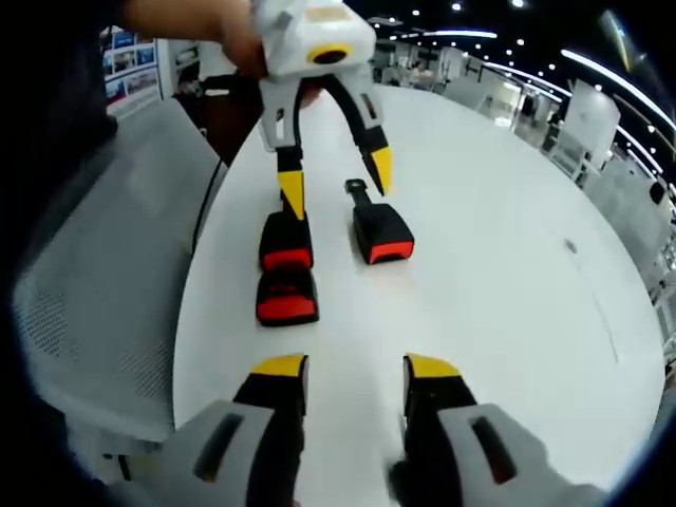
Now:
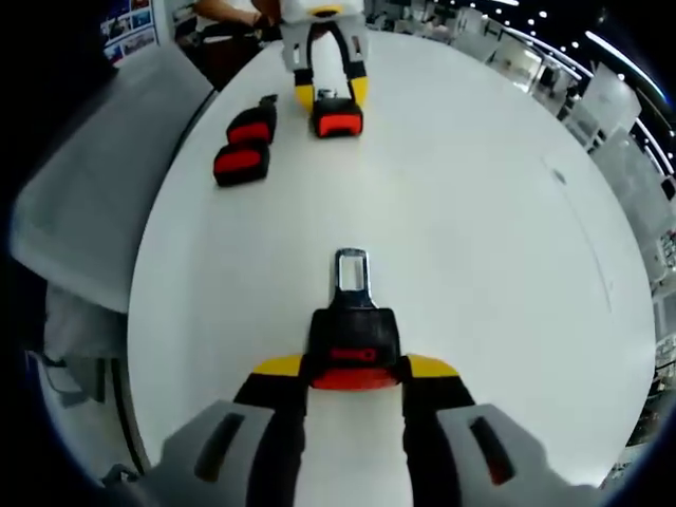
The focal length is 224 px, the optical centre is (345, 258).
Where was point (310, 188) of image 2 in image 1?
[369, 334]
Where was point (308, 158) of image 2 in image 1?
[361, 293]
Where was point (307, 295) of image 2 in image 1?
[386, 443]
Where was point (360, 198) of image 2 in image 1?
[420, 341]
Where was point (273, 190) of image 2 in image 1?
[330, 332]
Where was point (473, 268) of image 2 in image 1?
[513, 385]
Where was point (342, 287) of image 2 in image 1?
hidden
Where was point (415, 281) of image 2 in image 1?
hidden
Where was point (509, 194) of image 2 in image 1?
[537, 294]
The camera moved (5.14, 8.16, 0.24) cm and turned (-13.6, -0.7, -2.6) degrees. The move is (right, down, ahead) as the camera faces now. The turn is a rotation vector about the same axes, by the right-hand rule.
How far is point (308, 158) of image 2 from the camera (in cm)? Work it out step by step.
In image 1: (361, 293)
Lens distortion: too large to triangulate
Depth by eye ≈ 20.3 cm
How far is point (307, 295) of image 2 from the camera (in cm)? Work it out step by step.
In image 1: (386, 443)
Lens distortion: too large to triangulate
Depth by eye ≈ 14.7 cm
